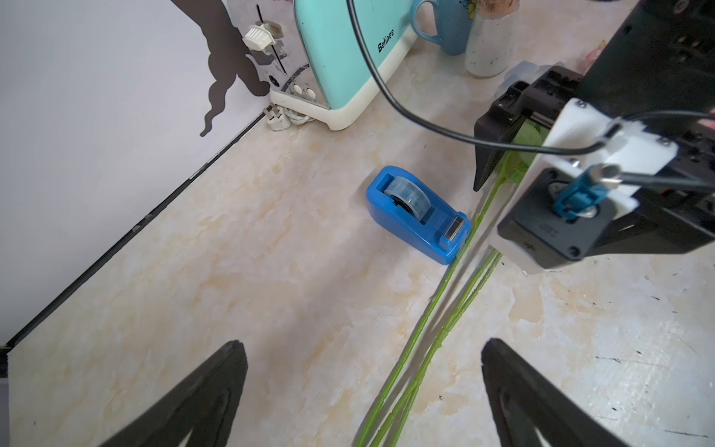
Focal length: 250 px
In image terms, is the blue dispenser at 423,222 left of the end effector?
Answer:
nope
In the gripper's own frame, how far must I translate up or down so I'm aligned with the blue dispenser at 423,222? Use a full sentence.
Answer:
The gripper's vertical error to the blue dispenser at 423,222, expressed in its own frame, is 4.3 centimeters down.
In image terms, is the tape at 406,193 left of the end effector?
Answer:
nope
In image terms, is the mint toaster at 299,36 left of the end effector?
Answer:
yep
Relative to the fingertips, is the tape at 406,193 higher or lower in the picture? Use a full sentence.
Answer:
The tape at 406,193 is higher in the picture.
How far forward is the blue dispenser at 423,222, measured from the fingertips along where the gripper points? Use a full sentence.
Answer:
The along-axis distance from the fingertips to the blue dispenser at 423,222 works out to 17.9 centimeters.
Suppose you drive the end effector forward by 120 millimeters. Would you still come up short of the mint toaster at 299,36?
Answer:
yep
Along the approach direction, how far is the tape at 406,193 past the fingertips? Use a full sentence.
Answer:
In the gripper's forward direction, the gap from the tips to the tape at 406,193 measures 17.9 centimeters.
